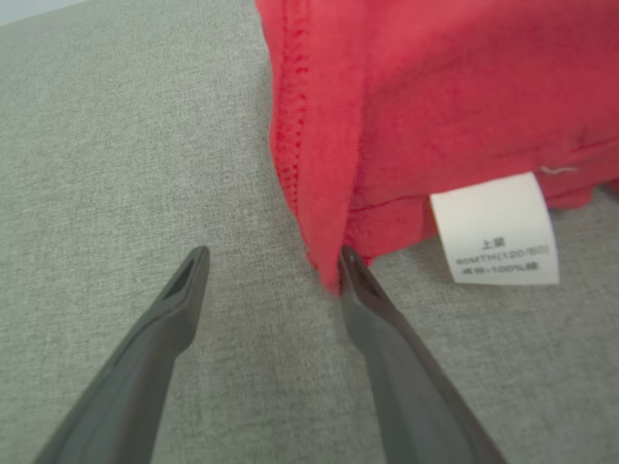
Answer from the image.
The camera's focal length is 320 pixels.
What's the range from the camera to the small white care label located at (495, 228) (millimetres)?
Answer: 87
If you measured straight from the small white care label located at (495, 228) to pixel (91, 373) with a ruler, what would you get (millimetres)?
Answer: 128
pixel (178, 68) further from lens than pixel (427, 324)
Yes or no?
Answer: yes
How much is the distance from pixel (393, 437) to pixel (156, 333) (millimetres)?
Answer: 55
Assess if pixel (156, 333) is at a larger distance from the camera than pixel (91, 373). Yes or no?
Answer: no
